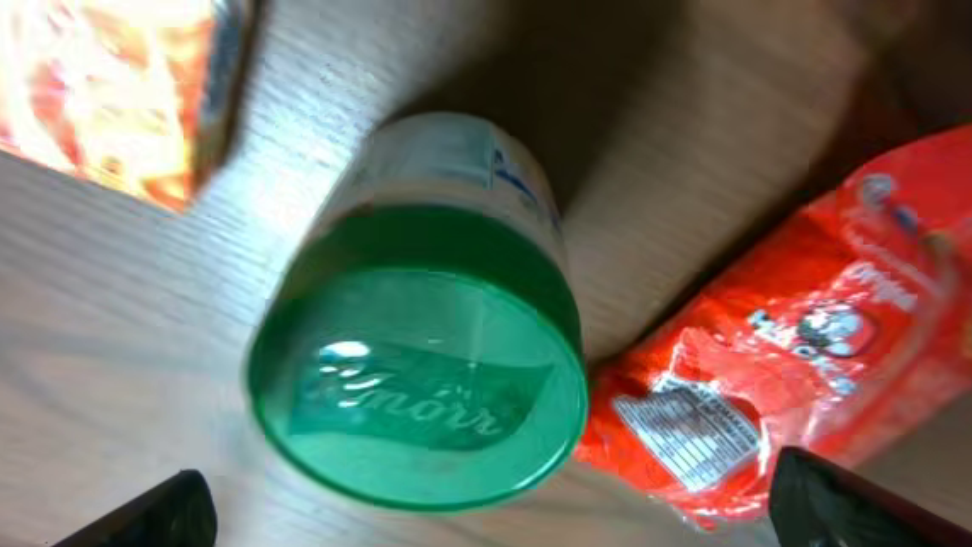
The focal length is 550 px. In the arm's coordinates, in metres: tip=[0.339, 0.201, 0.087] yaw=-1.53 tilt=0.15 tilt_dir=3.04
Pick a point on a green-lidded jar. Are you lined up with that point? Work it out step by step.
Green-lidded jar: at (420, 391)
Where the gripper would land: (479, 429)
Error right in the image ≈ -0.012 m
Error up in the image ≈ 0.009 m
Image right, in the arm's axes = (cos(yaw), sin(yaw)) = (cos(-1.53), sin(-1.53)) = (0.041, -0.999)
Image up, in the arm's axes = (-sin(yaw), cos(yaw)) = (0.999, 0.041)
Move = error right · image right + error up · image up = -0.012 · (0.041, -0.999) + 0.009 · (0.999, 0.041) = (0.008, 0.012) m
Target = tip + move = (0.339, 0.201) + (0.008, 0.012) = (0.347, 0.213) m
Distance to move = √(0.008² + 0.012²) = 0.014 m
Lined up (within 0.02 m)? 0.014 < 0.02, so yes
